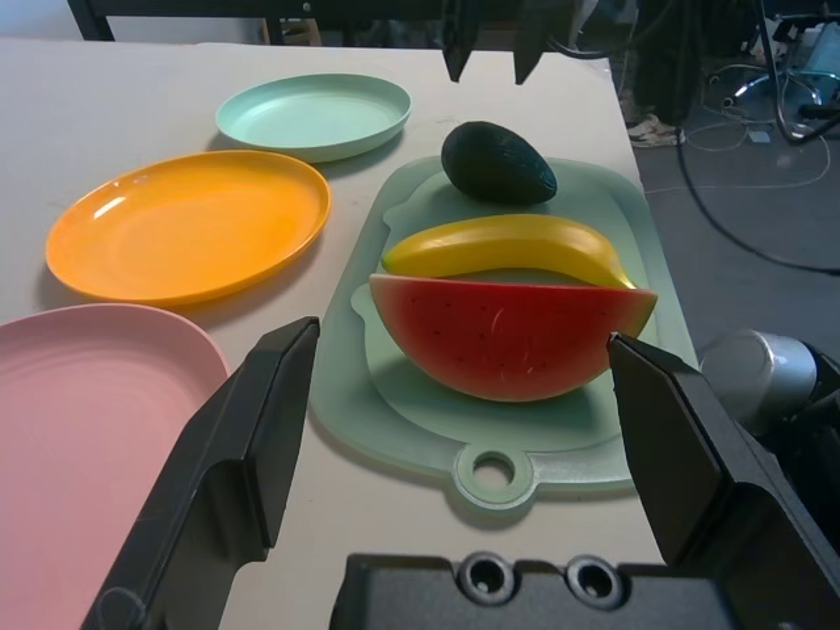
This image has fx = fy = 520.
Quick one: the mint green round plate at [310, 117] or the dark avocado at [491, 164], which is farther out from the camera?
A: the mint green round plate B: the dark avocado
A: the mint green round plate
Hey, how wide's the dark avocado at [491, 164]?
A: 0.006 meters B: 0.053 meters C: 0.013 meters D: 0.026 meters
B: 0.053 meters
In the real world, how long is the dark avocado at [491, 164]?
A: 0.116 meters B: 0.174 meters C: 0.077 meters
C: 0.077 meters
What's the distance to the watermelon at [508, 341] from the camera position?
A: 0.145 meters B: 0.235 meters
B: 0.235 meters
